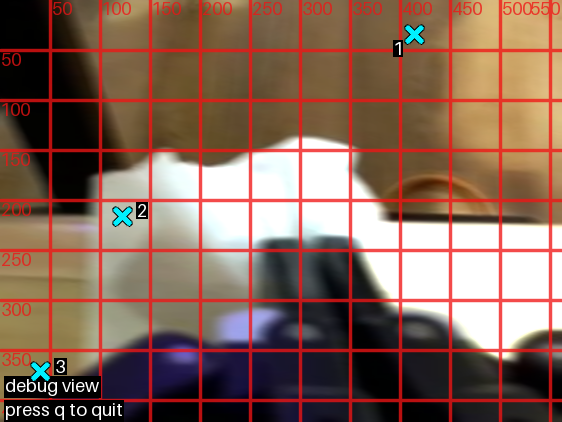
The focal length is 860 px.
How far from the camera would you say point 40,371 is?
0.176 m.
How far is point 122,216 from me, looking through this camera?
0.181 m.
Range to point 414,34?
1.296 m.
